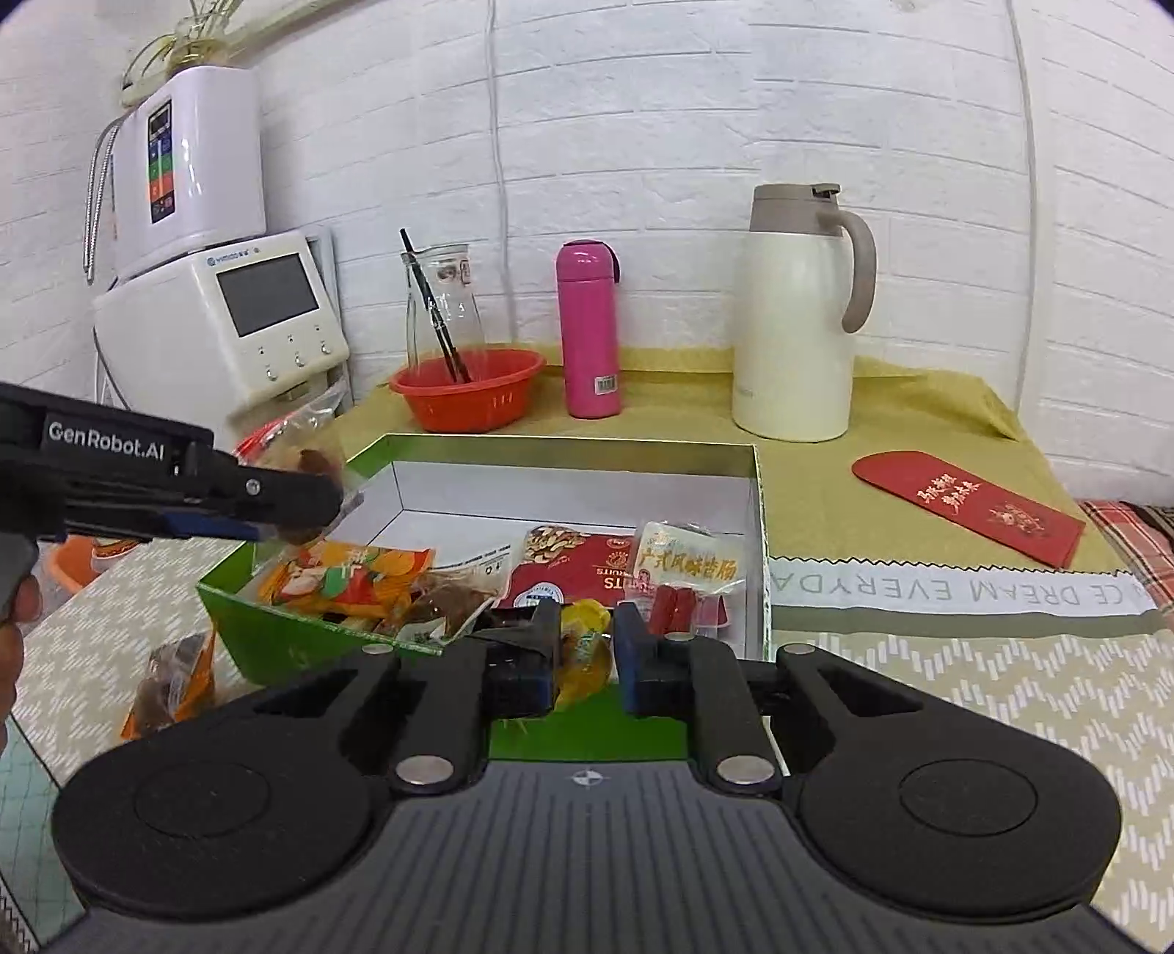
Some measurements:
[INFO] distance between the orange-brown packet seen at <173, 676> and the small yellow packet seen at <584, 661>: 23.3 cm
[INFO] point-to-point distance the red nut packet seen at <580, 569>–the sausage packet seen at <687, 566>: 7.2 cm
[INFO] farther from camera (the pink bottle seen at <588, 331> vs the white jug seen at <797, 316>): The pink bottle
[INFO] depth at the red envelope seen at <968, 507>: 37.8 cm
